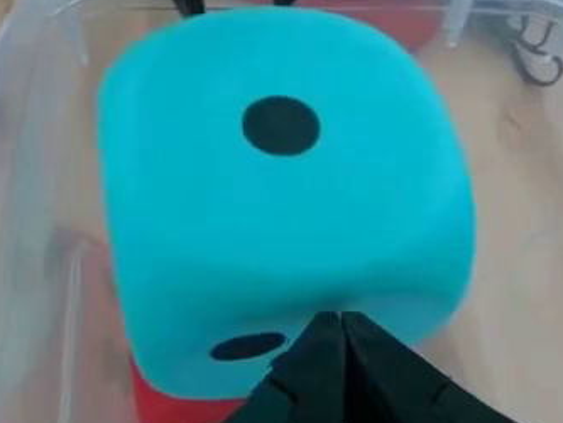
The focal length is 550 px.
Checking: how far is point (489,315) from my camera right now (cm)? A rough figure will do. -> 28 centimeters
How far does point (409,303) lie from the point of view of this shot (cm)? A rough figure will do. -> 11 centimeters
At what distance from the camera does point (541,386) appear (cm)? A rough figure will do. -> 26 centimeters
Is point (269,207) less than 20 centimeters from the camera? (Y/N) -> Y
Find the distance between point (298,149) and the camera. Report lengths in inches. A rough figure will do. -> 5 inches
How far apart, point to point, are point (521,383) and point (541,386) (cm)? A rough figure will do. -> 1 centimeter
